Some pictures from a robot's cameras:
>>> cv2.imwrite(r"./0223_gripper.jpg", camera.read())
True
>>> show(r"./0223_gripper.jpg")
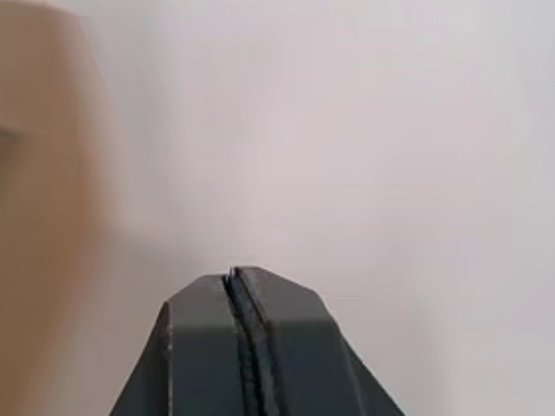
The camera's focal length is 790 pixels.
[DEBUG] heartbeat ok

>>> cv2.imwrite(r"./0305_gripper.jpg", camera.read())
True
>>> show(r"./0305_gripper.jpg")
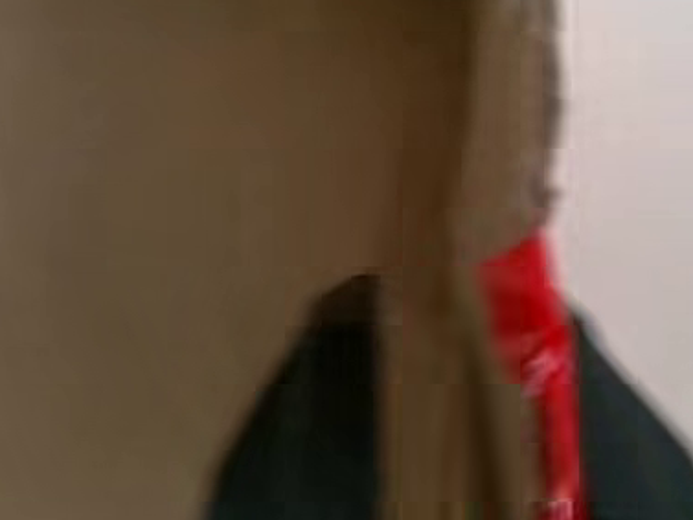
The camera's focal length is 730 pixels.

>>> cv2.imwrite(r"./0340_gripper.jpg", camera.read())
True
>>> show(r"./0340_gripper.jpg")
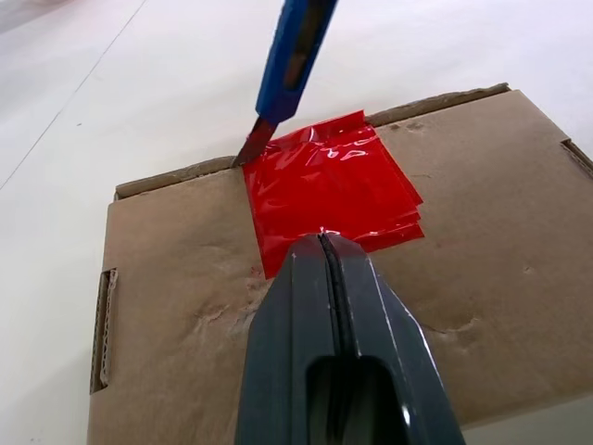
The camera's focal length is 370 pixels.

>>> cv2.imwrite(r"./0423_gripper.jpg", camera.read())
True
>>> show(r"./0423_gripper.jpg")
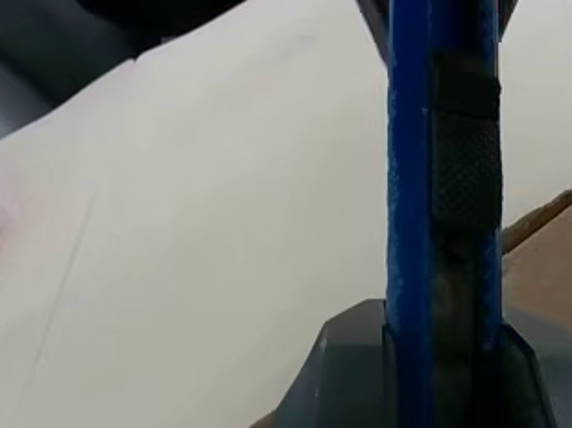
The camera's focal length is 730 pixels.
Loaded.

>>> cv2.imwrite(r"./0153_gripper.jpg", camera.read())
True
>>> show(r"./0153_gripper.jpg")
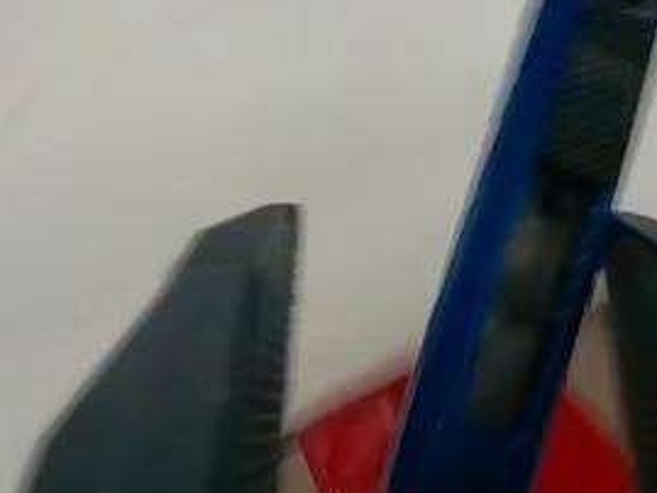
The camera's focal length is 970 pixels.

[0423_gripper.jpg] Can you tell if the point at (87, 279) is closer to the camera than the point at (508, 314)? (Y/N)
N
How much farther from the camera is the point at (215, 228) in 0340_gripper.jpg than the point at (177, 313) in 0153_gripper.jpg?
30mm
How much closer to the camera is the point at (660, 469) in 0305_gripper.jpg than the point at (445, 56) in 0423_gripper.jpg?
24mm
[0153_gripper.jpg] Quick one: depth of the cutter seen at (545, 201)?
about 98mm
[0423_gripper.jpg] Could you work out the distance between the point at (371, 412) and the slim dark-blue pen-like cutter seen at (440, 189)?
about 27mm
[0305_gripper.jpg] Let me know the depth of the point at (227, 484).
about 66mm
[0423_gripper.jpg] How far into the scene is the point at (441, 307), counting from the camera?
about 78mm
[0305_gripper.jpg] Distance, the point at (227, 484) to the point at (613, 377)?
about 37mm
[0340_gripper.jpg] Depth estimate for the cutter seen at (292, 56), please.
about 111mm
